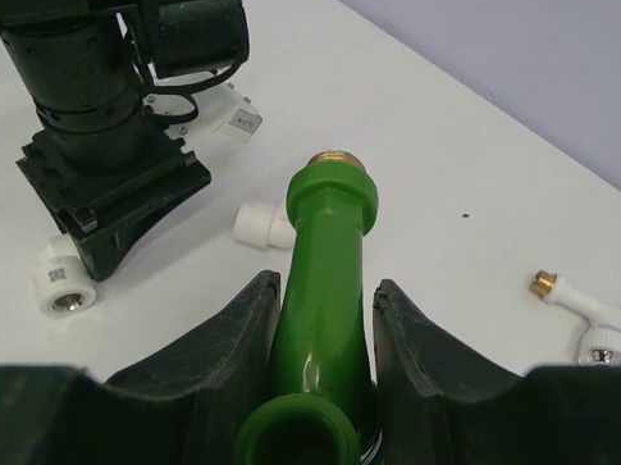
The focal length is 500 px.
(1) If x runs from the photo's left edge rightward, is the white pipe fitting near column 612, row 324's x minus the stubby white fitting near column 64, row 285's x negative?
Solution: no
(2) With the photo rotated by two full turns, is the stubby white fitting near column 64, row 285 to the right or left of the white pipe fitting near column 612, row 324?
Solution: left
